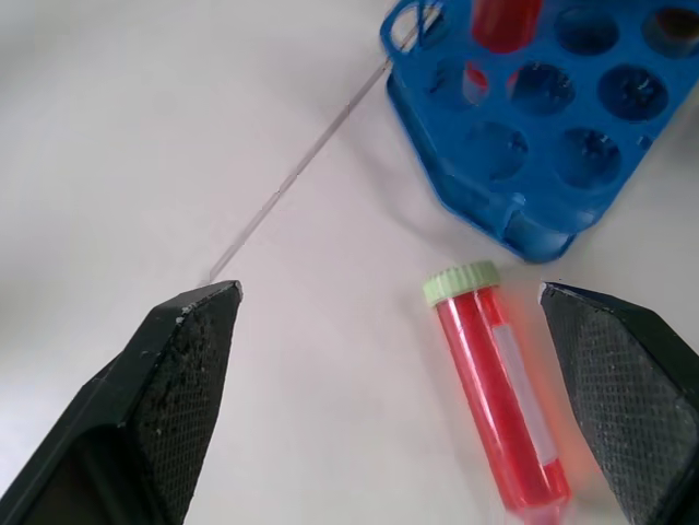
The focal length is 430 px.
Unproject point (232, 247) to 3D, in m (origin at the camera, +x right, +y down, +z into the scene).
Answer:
(-0.066, -0.009, 0.244)

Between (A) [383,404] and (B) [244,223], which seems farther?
(B) [244,223]

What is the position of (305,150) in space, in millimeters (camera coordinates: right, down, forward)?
(-26, -66, 250)

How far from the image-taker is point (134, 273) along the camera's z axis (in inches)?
9.91

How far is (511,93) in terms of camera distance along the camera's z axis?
0.192m

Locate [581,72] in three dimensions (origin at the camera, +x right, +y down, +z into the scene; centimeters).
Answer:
(9.9, -8.1, 18.1)

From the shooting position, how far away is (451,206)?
0.723 ft

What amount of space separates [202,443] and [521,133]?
0.553 feet

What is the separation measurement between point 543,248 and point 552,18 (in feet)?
0.340

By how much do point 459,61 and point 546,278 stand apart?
111mm

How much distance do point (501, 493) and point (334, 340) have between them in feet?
0.330

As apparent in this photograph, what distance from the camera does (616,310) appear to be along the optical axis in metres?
0.076

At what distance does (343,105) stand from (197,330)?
8.13 inches

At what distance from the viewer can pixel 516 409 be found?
0.175m

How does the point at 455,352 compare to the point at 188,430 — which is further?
the point at 455,352

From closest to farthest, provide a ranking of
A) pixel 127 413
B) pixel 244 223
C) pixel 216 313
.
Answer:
pixel 127 413 → pixel 216 313 → pixel 244 223

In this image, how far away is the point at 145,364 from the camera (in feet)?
0.206

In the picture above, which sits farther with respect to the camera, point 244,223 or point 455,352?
point 244,223

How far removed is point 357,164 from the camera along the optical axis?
0.796 ft

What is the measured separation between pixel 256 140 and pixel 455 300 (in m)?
0.152

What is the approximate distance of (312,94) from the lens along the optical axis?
0.844 ft

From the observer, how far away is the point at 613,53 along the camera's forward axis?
181 millimetres

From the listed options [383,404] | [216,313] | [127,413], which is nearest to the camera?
[127,413]
